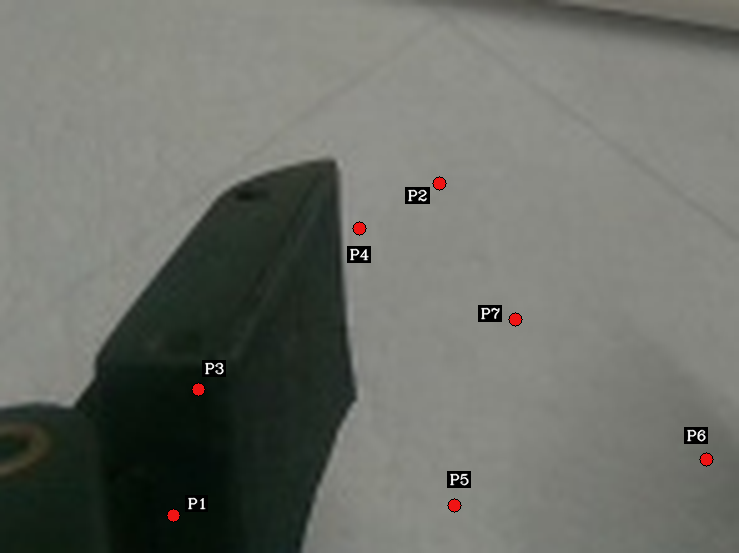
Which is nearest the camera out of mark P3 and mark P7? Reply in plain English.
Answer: Of mark P3 and mark P7, the camera is closer to mark P3.
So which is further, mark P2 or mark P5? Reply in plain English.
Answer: Of mark P2 and mark P5, the more distant from the viewpoint is mark P2.
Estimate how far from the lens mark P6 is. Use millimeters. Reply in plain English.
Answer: Mark P6 appears at a camera distance of 128 mm.
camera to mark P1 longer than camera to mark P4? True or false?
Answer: false
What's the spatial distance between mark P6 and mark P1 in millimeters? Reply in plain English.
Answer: The estimated distance from mark P1 to mark P6 is 76 mm.
